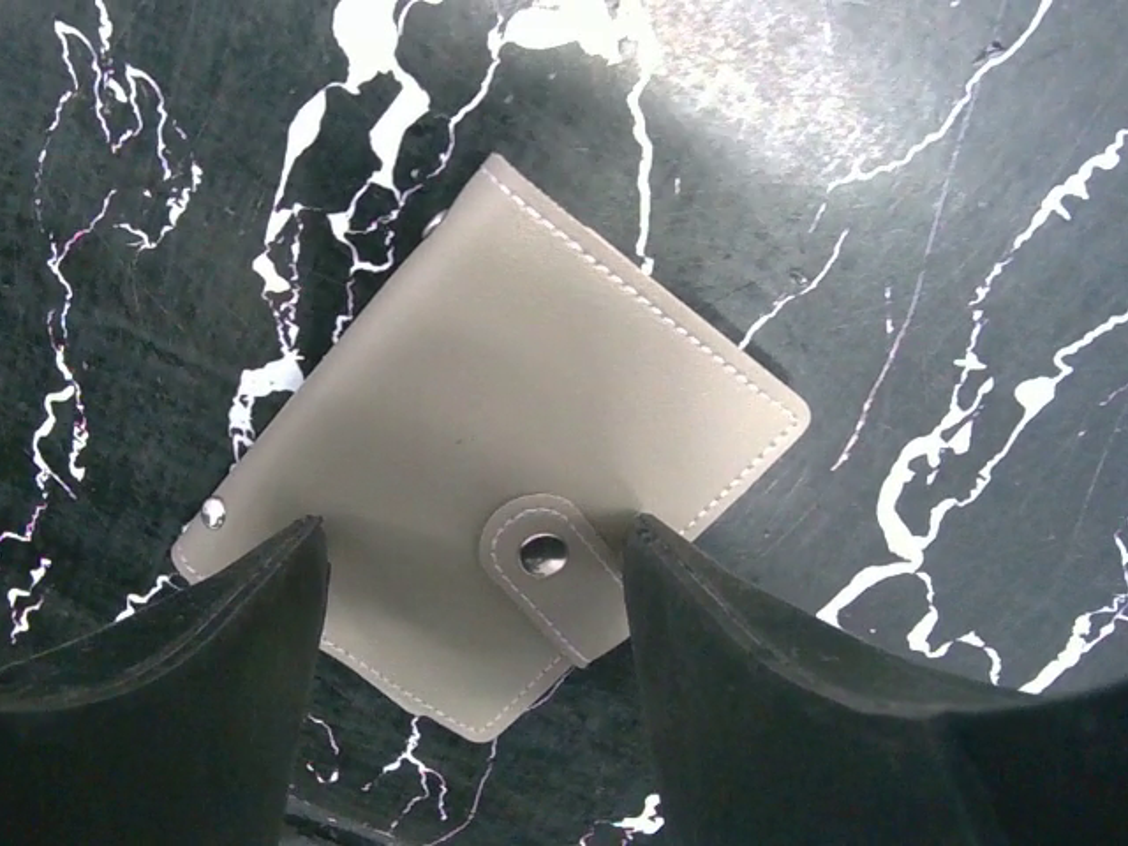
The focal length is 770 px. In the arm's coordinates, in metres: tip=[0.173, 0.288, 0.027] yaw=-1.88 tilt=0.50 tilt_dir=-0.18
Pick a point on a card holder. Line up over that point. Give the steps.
Card holder: at (494, 425)
Where the gripper would land: (474, 527)
Gap right in the image ≈ 0.003 m
Gap up in the image ≈ 0.022 m
Image right, in the arm's axes = (cos(yaw), sin(yaw)) = (cos(-1.88), sin(-1.88)) = (-0.304, -0.953)
Image up, in the arm's axes = (-sin(yaw), cos(yaw)) = (0.953, -0.304)
Move = gap right · image right + gap up · image up = 0.003 · (-0.304, -0.953) + 0.022 · (0.953, -0.304) = (0.020, -0.010) m
New position = tip + move = (0.173, 0.288) + (0.020, -0.010) = (0.193, 0.278) m
Length of the move = √(0.020² + (-0.010)²) = 0.022 m
Lined up already (within 0.02 m)? 0.022 ≥ 0.02, so no
